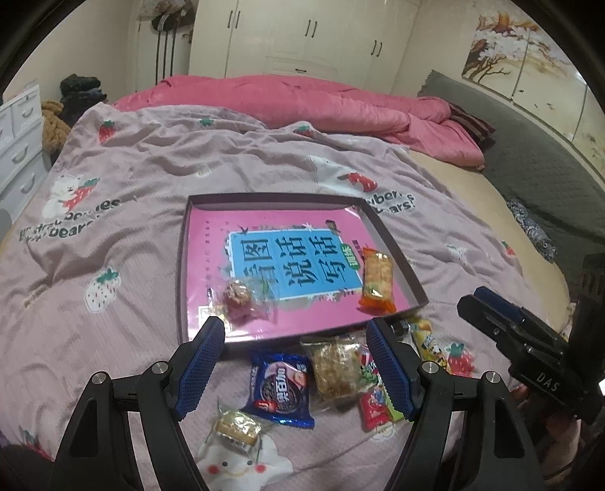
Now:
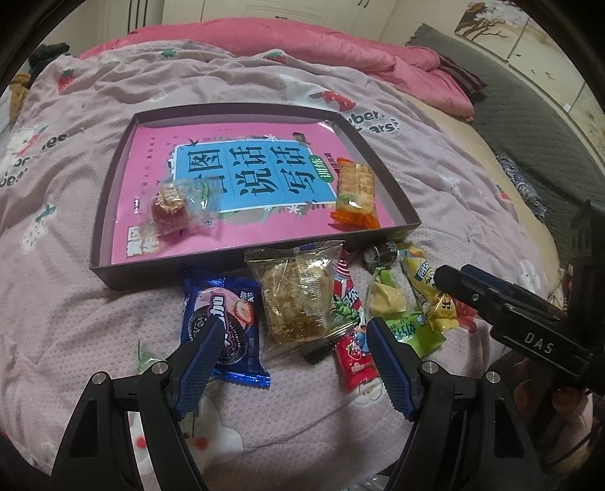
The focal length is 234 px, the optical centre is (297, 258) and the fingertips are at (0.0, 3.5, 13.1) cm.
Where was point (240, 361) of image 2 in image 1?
[295, 411]
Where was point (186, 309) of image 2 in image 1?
[257, 376]
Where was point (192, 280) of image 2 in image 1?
[260, 355]
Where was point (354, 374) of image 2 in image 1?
[373, 419]
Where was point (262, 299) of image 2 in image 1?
[314, 371]
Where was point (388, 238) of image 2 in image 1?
[402, 316]
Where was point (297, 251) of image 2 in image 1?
[337, 339]
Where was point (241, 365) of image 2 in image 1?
[295, 413]
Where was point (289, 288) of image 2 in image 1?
[332, 364]
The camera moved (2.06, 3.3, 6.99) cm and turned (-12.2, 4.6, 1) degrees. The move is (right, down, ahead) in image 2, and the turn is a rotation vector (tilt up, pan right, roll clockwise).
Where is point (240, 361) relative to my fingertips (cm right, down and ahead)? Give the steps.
Same point in image 1: (295, 411)
Lens distortion: too large to triangulate
Estimated depth ≈ 13.4 cm
Right of the camera ≈ -3.6 cm
Down from the camera ≈ 6.5 cm
From the fingertips = (right, down, depth) - fingertips = (-3.6, 6.5, 13.4) - (0.0, 3.5, 13.1) = (-3.6, 3.0, 0.3) cm
Would the fingertips close on that exact spot? no
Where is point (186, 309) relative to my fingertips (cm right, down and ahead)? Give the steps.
Same point in image 1: (257, 376)
Lens distortion: too large to triangulate
Estimated depth ≈ 13.6 cm
Right of the camera ≈ -7.1 cm
Down from the camera ≈ 3.3 cm
From the fingertips = (right, down, depth) - fingertips = (-7.1, 3.3, 13.6) - (0.0, 3.5, 13.1) = (-7.1, -0.2, 0.5) cm
Would the fingertips close on that exact spot? no
